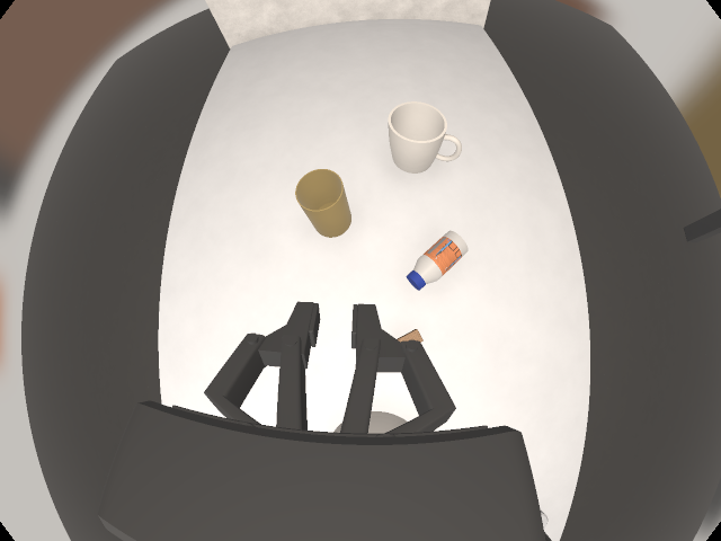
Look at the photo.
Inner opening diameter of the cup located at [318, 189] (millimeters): 64 millimeters
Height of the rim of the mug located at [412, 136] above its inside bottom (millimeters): 95 millimeters
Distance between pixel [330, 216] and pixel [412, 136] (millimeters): 247 millimeters
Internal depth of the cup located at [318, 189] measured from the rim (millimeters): 105 millimeters
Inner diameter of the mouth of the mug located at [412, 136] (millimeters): 86 millimeters
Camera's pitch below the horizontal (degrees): 77°
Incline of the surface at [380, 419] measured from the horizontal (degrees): 88°
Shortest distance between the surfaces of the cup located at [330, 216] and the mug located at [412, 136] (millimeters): 114 millimeters
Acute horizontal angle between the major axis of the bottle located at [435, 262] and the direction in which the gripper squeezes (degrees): 42°
